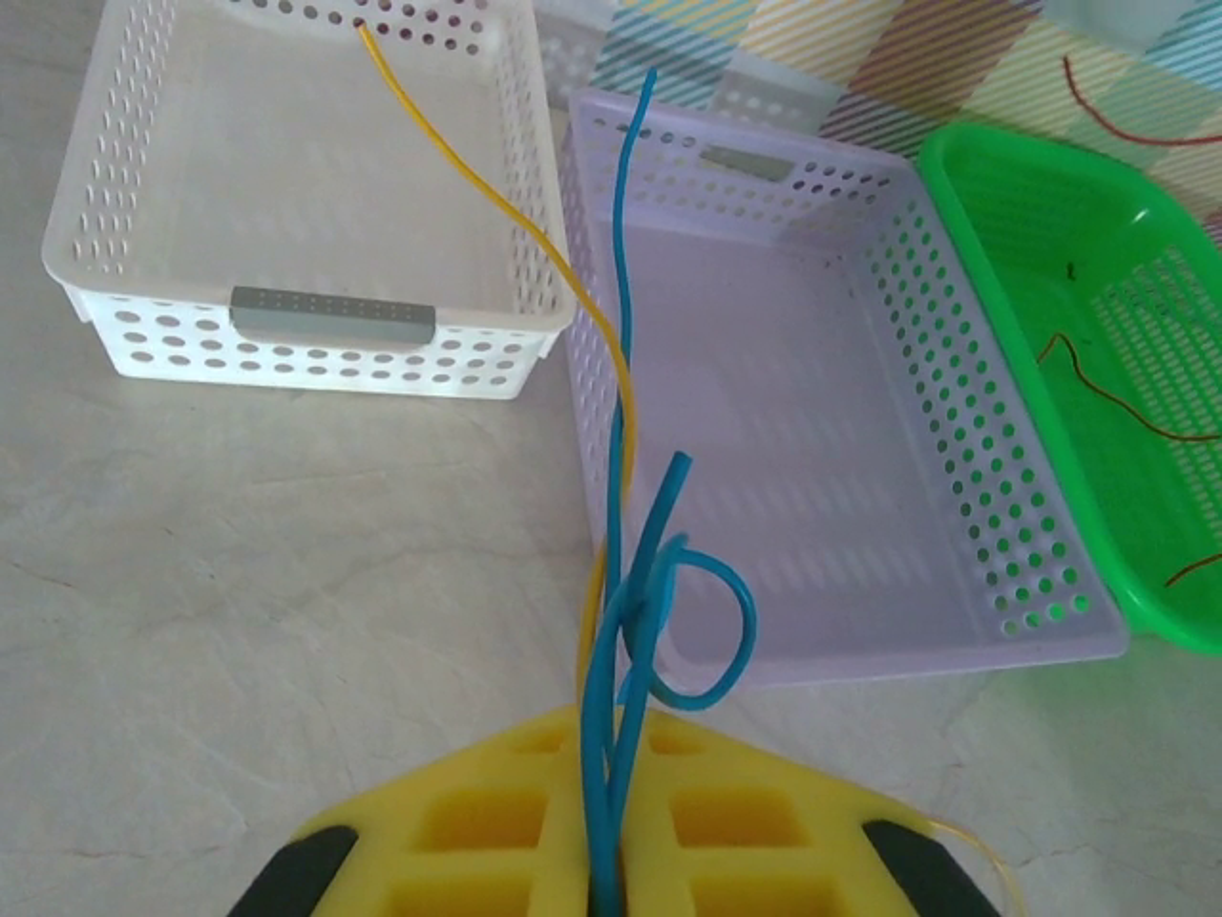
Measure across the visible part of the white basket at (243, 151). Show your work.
Real span ~ 21.2 cm
Edge pixels: (56, 198), (558, 198)
Span in pixels = 558 - 56 = 502 px
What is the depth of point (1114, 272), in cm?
60.9
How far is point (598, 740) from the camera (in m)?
0.078
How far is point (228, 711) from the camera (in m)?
0.297
